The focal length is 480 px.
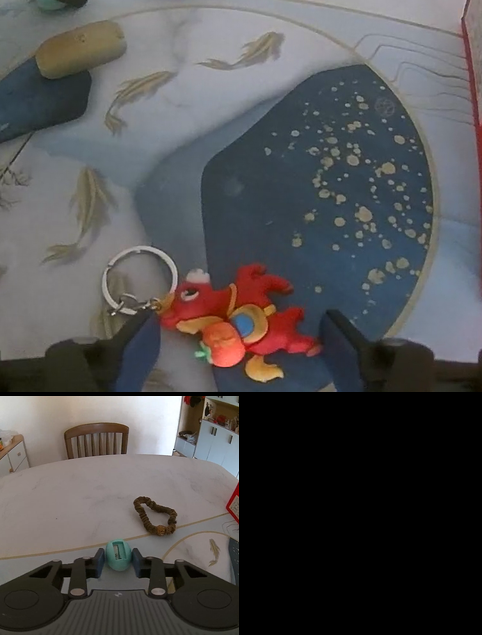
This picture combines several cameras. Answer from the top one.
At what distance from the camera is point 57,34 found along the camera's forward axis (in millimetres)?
284

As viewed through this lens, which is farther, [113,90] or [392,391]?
[113,90]

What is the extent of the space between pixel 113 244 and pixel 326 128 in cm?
11.5

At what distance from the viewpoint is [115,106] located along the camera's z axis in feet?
0.790

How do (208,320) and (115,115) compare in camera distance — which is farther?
(115,115)

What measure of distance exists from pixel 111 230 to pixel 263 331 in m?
0.082

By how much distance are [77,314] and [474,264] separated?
166mm

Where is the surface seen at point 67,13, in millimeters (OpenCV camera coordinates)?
(-119, -126, 297)

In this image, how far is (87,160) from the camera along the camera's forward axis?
0.221m

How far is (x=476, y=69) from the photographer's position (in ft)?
0.798

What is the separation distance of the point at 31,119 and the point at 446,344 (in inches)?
9.01

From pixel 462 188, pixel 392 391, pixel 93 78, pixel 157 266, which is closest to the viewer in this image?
pixel 392 391

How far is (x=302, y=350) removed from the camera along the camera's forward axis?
0.162m

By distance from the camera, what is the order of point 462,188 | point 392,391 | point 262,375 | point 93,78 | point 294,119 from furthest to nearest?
point 93,78 > point 294,119 > point 462,188 > point 262,375 > point 392,391

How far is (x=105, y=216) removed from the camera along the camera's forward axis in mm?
202

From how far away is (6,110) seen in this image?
0.798 ft

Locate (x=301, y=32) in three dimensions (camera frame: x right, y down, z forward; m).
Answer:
(0.037, -0.100, 0.277)

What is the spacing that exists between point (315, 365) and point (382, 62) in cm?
17.9

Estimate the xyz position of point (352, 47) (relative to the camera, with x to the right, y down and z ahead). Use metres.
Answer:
(0.065, -0.088, 0.268)

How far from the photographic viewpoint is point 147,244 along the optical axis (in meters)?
0.194

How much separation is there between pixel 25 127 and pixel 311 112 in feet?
0.493

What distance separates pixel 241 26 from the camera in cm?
28.1

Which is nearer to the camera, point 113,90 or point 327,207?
point 327,207
